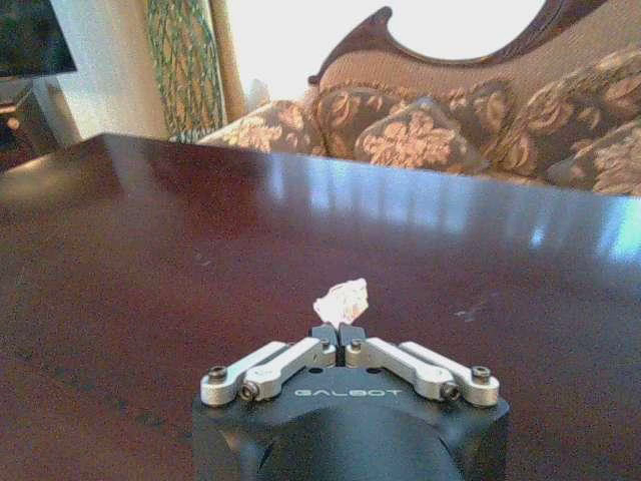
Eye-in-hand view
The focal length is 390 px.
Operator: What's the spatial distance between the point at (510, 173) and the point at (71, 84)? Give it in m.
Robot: 2.11 m.
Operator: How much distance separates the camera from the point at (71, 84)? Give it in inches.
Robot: 79 in.
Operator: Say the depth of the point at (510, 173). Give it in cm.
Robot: 128 cm.
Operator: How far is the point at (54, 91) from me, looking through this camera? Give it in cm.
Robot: 205 cm.
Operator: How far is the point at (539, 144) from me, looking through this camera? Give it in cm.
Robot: 121 cm.
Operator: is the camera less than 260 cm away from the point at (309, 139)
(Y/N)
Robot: Y.
